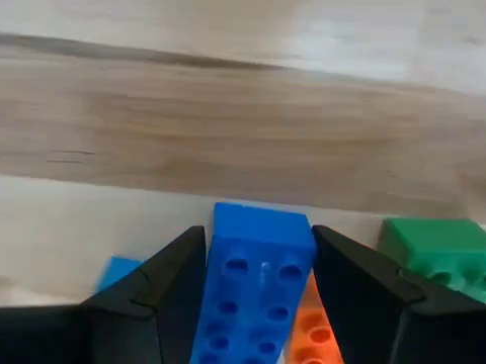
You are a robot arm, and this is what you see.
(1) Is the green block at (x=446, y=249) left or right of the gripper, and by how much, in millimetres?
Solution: 55 millimetres right
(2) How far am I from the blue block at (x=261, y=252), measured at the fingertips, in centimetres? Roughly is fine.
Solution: About 2 centimetres
